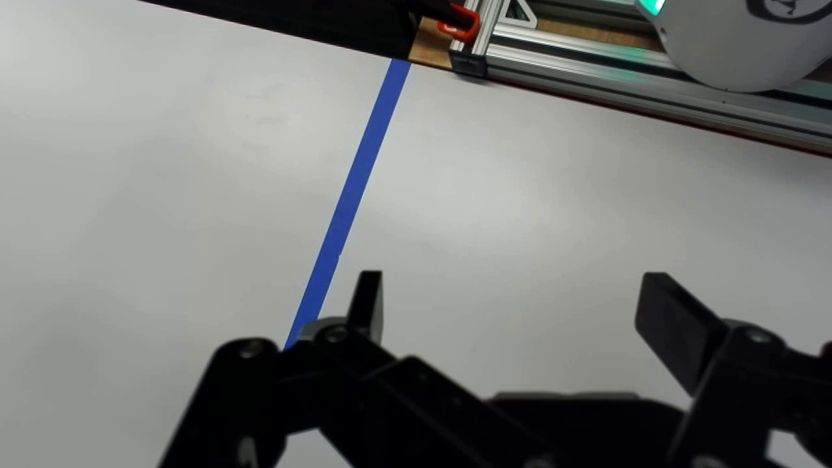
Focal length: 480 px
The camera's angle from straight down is 16 deg.
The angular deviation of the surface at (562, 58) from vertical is 80 deg.
